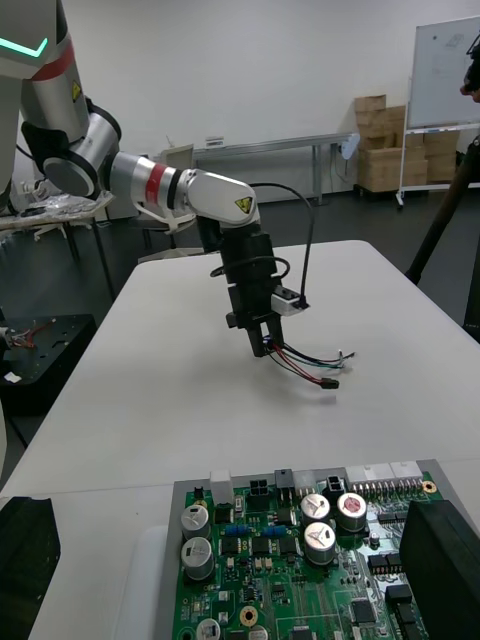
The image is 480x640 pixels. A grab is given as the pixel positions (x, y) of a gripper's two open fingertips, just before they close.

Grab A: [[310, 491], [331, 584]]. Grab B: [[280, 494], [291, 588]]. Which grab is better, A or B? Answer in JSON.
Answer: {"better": "A", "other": "misses"}

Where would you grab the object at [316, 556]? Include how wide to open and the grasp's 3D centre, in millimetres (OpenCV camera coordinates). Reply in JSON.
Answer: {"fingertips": [[282, 523], [386, 540]], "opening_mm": 62, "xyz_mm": [61, 130, 240]}

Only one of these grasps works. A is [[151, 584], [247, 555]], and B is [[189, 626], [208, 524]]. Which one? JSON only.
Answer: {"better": "A", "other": "blocked"}

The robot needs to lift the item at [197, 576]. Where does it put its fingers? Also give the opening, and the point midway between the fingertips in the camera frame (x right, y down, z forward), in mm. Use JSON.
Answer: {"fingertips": [[163, 570], [235, 558]], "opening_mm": 43, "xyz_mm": [-21, 144, 231]}

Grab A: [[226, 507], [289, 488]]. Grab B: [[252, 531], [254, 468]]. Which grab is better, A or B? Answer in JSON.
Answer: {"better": "B", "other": "blocked"}

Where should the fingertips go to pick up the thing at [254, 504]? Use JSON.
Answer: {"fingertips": [[256, 471], [261, 529]]}

